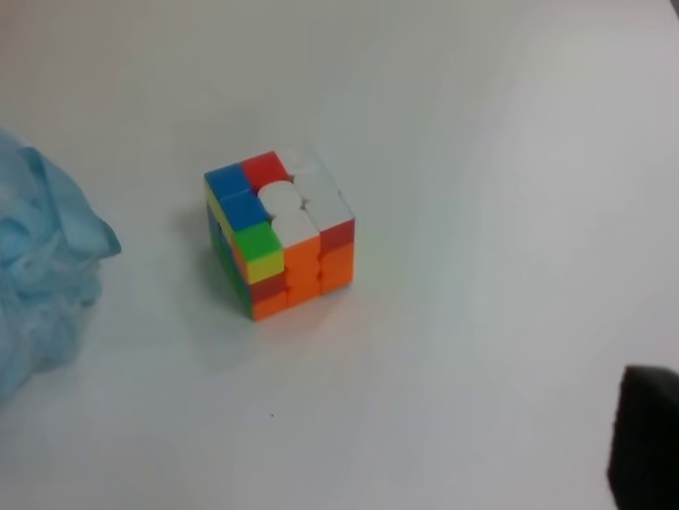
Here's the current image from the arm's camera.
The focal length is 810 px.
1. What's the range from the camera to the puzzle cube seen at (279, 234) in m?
0.287
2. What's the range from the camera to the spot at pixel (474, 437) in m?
0.303
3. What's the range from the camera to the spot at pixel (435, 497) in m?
0.291
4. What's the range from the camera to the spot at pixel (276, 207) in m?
0.292
